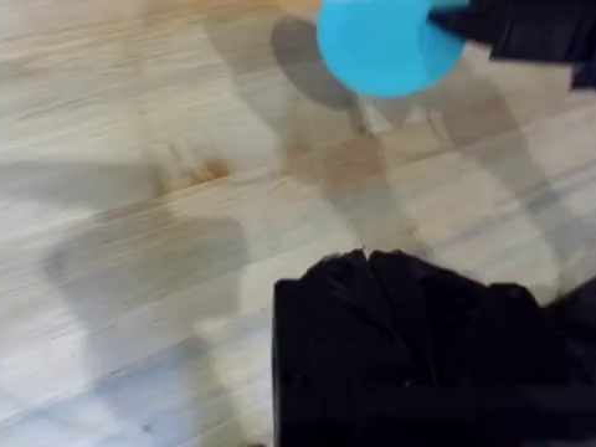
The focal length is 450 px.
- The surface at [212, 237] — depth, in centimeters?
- The camera is 43.0 centimeters from the surface at [212, 237].
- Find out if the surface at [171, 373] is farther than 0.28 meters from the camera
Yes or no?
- yes
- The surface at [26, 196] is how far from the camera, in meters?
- I'd estimate 0.359 meters.
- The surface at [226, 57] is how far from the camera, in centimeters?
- The camera is 43.4 centimeters from the surface at [226, 57].
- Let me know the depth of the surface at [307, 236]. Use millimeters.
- About 475 millimeters from the camera.
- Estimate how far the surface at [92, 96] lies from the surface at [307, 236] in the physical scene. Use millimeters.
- Roughly 244 millimeters.
